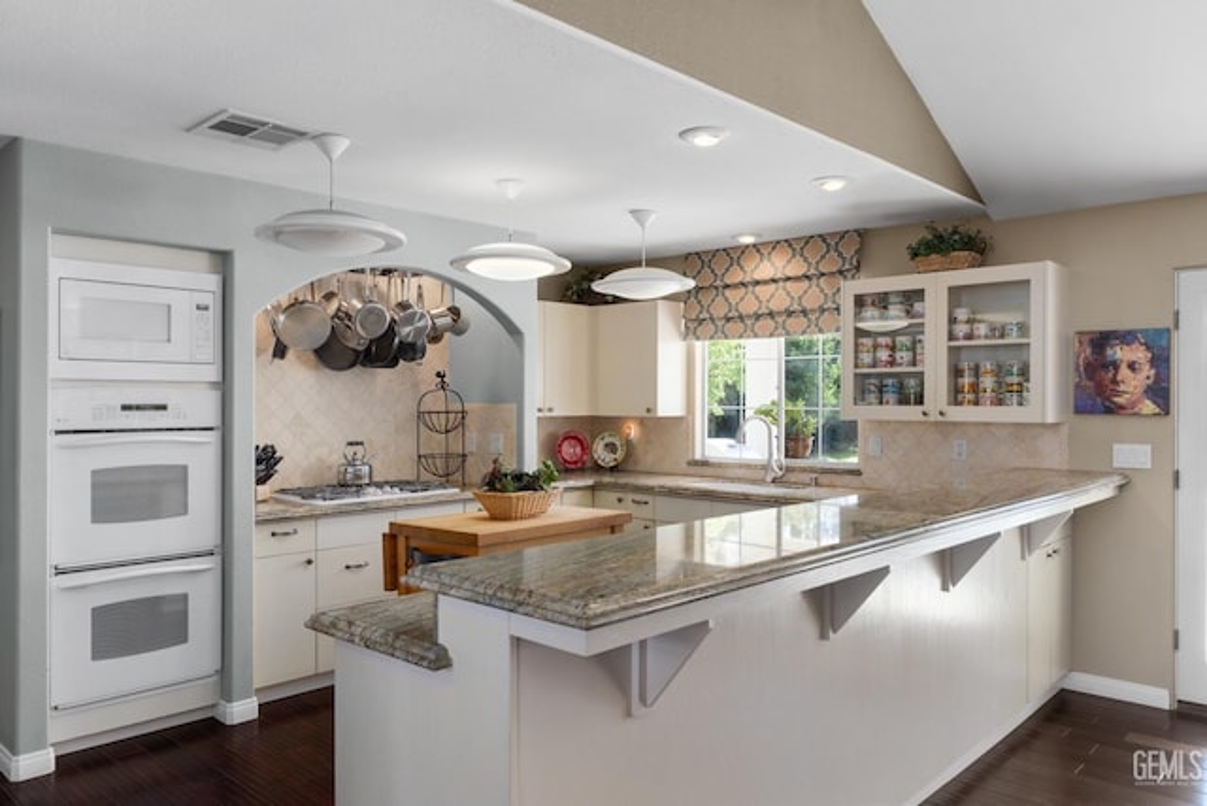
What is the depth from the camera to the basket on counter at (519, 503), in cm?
392.2
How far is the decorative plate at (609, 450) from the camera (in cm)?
612.1
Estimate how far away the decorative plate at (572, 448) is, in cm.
607.0
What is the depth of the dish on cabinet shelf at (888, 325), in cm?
461.3
